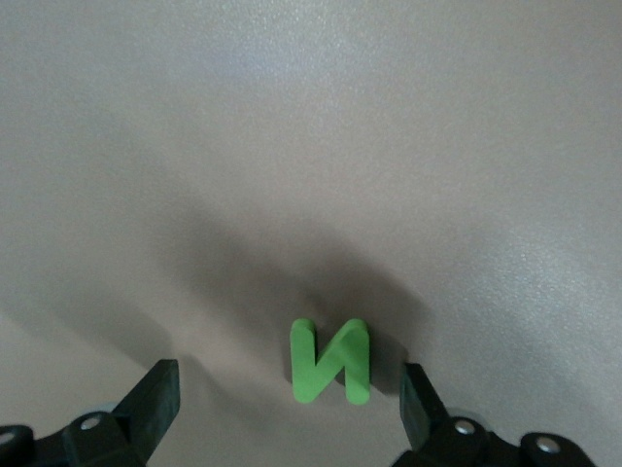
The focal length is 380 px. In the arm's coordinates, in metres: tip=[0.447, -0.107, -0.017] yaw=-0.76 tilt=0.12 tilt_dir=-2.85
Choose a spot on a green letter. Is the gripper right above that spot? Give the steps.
Green letter: at (314, 372)
Where the gripper would land: (290, 380)
Gap right in the image ≈ 0.012 m
Gap up in the image ≈ 0.014 m
Image right, in the arm's axes = (cos(yaw), sin(yaw)) = (cos(-0.76), sin(-0.76)) = (0.725, -0.689)
Image up, in the arm's axes = (-sin(yaw), cos(yaw)) = (0.689, 0.725)
Move = gap right * image right + gap up * image up = 0.012 * (0.725, -0.689) + 0.014 * (0.689, 0.725) = (0.018, 0.002) m
Target = tip + move = (0.447, -0.107) + (0.018, 0.002) = (0.465, -0.105) m
Length of the move = sqrt(0.018^2 + 0.002^2) = 0.018 m
Lined up (within 0.02 m)? 0.018 < 0.02, so yes
